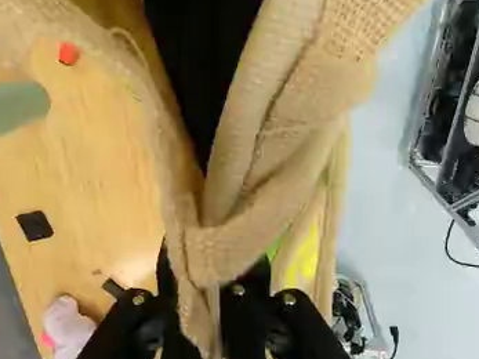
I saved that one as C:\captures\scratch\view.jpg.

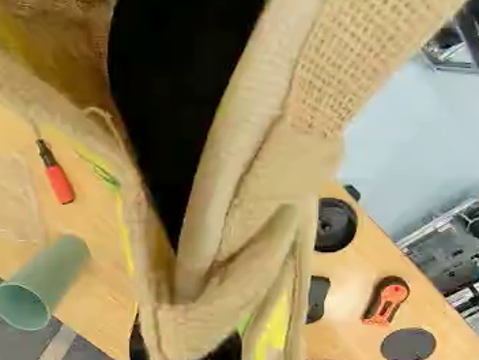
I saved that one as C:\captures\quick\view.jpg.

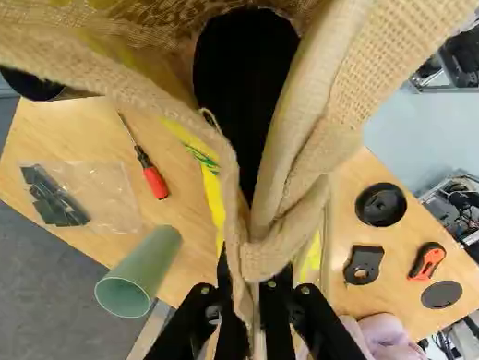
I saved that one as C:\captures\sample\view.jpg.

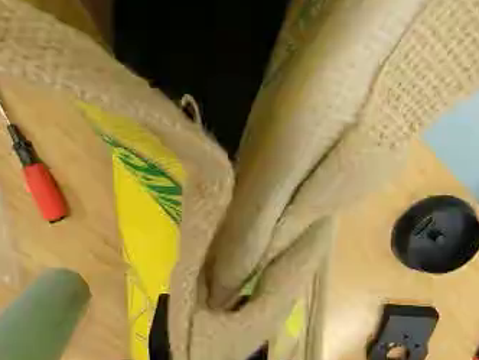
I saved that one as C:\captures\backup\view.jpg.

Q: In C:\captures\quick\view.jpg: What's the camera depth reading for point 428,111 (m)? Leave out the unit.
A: 1.195
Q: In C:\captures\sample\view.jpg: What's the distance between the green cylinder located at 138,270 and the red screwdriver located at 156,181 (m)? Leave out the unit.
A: 0.168
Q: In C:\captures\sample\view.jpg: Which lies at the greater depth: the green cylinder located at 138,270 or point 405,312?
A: point 405,312
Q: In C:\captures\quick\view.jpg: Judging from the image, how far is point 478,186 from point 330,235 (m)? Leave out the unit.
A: 0.975
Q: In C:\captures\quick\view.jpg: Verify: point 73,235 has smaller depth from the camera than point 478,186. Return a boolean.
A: True
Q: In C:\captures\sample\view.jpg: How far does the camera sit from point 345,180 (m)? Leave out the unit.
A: 0.410
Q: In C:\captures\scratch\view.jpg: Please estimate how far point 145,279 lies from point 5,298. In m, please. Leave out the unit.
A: 0.382
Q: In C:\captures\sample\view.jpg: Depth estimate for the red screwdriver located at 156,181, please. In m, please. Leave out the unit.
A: 0.443
